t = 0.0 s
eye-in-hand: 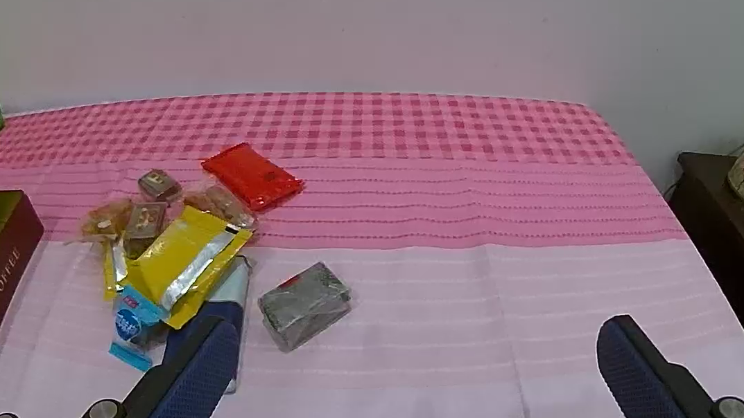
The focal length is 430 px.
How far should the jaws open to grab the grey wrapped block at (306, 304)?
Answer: It measures about 4.4 centimeters.
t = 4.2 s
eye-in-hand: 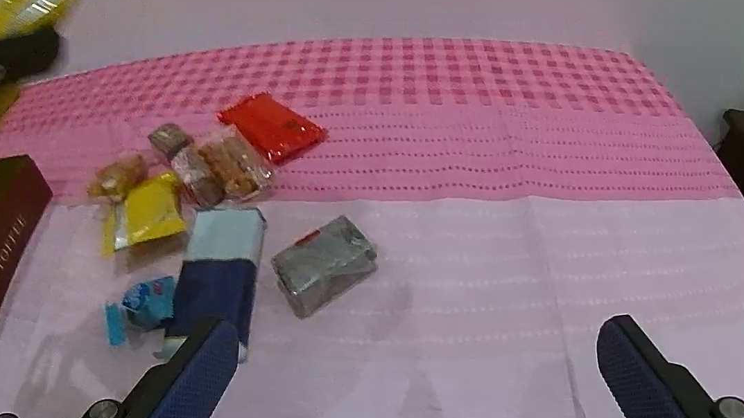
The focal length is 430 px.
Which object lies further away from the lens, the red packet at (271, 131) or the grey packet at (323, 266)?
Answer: the red packet
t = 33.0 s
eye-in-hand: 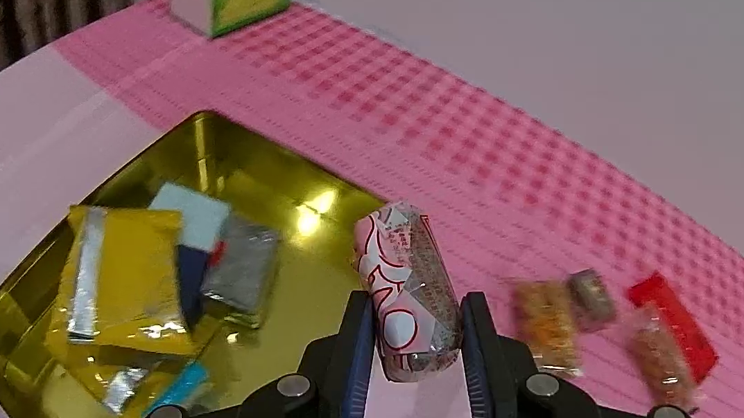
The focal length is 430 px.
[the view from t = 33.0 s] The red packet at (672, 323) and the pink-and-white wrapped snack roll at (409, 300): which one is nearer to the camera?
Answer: The pink-and-white wrapped snack roll is closer to the camera.
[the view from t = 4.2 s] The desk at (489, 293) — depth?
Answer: Its depth is about 27.1 centimeters.
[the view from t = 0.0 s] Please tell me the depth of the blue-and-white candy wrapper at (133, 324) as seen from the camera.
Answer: It's roughly 24.5 centimeters from the lens.
